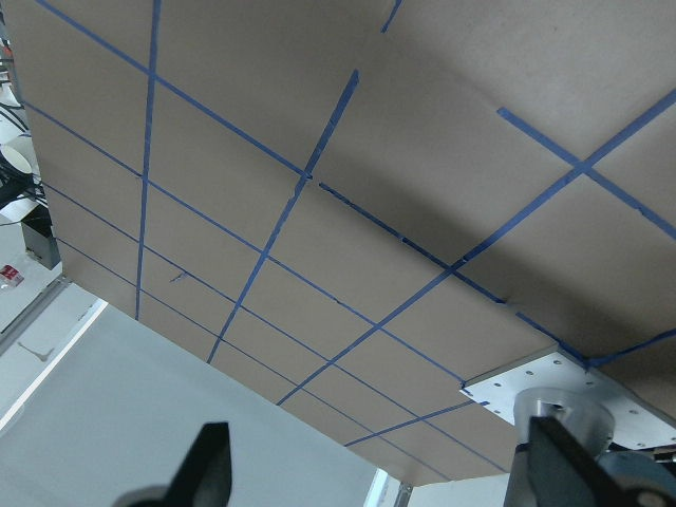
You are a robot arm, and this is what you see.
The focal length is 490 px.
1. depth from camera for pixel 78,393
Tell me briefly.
Pixel 78,393 sits about 7.3 feet away.
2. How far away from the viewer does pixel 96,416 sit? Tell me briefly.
Pixel 96,416 sits about 7.3 feet away.
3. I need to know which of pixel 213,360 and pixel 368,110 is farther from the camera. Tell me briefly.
It would be pixel 213,360.
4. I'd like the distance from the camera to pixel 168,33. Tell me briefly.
I'd say 1.9 feet.
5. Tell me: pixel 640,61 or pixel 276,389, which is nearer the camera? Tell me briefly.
Pixel 640,61 is nearer the lens.
